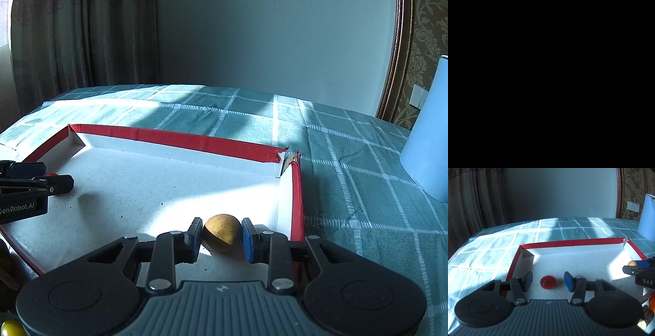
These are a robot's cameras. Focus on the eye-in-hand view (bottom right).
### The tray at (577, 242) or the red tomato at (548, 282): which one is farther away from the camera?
the tray

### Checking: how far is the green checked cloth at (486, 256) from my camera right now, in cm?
26 centimetres

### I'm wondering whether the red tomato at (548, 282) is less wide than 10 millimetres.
no

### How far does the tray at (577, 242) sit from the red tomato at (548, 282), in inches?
5 inches

